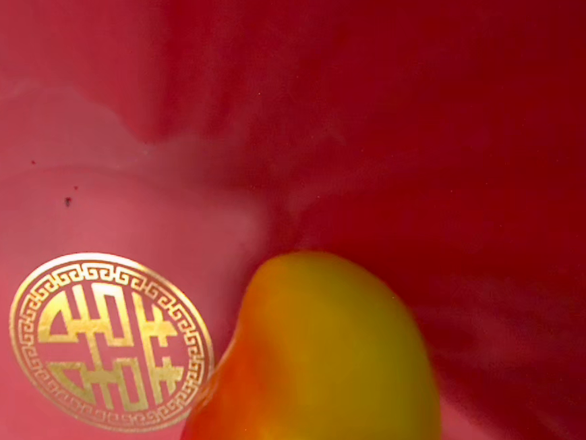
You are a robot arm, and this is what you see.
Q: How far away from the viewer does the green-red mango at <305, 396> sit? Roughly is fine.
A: Roughly 3 inches.
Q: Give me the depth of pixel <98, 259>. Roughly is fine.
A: I'd say 4 inches.
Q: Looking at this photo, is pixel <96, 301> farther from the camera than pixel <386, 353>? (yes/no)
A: Yes.
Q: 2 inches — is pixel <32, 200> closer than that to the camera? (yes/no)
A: No.
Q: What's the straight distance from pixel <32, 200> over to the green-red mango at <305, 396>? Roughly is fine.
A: That's roughly 3 inches.
